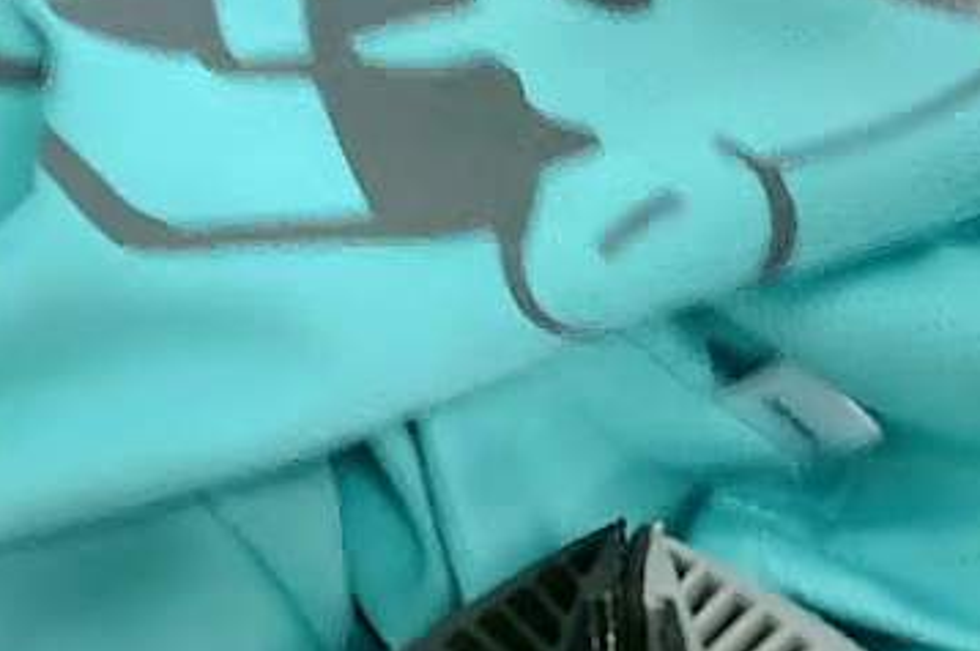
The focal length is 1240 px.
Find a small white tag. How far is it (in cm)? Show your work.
Position in the image: (792, 403)
Edges: (747, 375), (864, 451)
Size in pixels = sqrt((864 - 747)**2 + (451 - 375)**2) = 140 px
Actual size ~ 1.5 cm
Depth = focal length * actual size / size in pixels = 1240 * 1.5 / 140 = 13.3 cm
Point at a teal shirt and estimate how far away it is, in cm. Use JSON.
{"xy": [220, 291], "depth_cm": 12.5}
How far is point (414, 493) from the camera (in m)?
0.138
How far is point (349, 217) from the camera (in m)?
0.128
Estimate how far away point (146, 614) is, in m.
0.136
